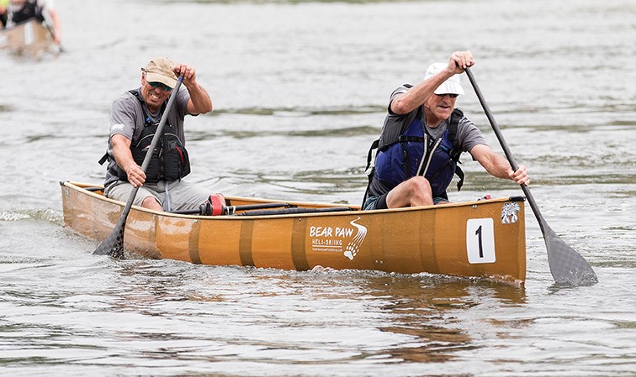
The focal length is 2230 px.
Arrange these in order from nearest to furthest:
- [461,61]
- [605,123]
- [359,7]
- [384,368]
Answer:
[384,368]
[461,61]
[605,123]
[359,7]

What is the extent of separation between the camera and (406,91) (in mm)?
15945

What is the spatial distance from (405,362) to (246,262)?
5581 mm

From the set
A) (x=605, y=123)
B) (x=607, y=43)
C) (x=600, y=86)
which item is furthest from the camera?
(x=607, y=43)

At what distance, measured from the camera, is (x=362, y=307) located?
15.0m

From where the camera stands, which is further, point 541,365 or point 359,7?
point 359,7

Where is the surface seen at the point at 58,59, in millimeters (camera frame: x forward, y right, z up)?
(51781, -6038, 3014)

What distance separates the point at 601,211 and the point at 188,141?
12318 millimetres

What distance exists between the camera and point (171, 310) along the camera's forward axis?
15156 mm

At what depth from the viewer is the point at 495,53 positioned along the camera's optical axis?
5084 centimetres

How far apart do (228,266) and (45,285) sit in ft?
5.38

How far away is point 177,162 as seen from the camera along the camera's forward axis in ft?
63.7

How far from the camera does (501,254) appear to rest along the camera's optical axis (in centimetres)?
1555

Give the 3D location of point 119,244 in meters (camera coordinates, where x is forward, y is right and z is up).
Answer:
(19.12, -1.70, -0.48)

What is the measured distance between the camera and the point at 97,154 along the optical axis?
102ft

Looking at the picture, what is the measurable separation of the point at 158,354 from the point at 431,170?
13.9 feet

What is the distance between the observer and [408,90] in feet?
52.0

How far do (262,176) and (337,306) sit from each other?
12.5 m

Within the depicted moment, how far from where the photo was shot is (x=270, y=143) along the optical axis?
31922 millimetres

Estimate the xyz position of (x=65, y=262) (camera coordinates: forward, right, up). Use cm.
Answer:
(1897, -215, -63)

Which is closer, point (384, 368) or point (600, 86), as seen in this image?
point (384, 368)

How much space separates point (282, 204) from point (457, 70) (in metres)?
4.76

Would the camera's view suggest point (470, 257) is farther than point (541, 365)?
Yes
